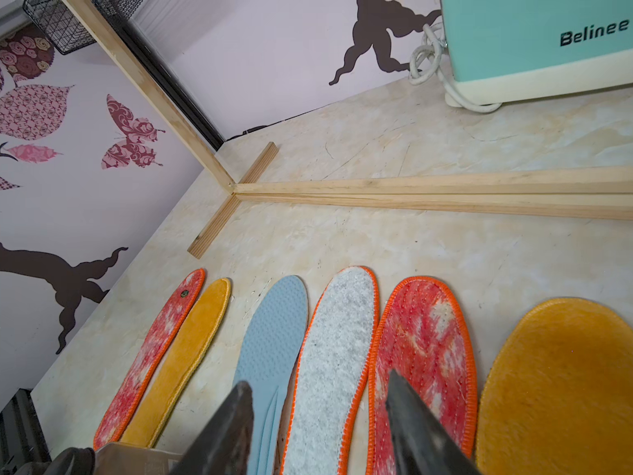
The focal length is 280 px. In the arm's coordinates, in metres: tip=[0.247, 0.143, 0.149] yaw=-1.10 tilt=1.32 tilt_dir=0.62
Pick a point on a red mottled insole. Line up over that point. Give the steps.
Red mottled insole: at (171, 316)
Going straight down, the gripper lands at: (423, 466)
Error right in the image ≈ -0.333 m
Error up in the image ≈ 0.192 m
Image right, in the arm's axes = (cos(yaw), sin(yaw)) = (cos(-1.10), sin(-1.10)) = (0.454, -0.891)
Image up, in the arm's axes = (-sin(yaw), cos(yaw)) = (0.891, 0.454)
Move = error right · image right + error up · image up = -0.333 · (0.454, -0.891) + 0.192 · (0.891, 0.454) = (0.020, 0.384) m
Goal = tip + move = (0.247, 0.143) + (0.020, 0.384) = (0.267, 0.527) m
Distance to move = √(0.020² + 0.384²) = 0.385 m
Lined up already (within 0.02 m)? 0.385 ≥ 0.02, so no
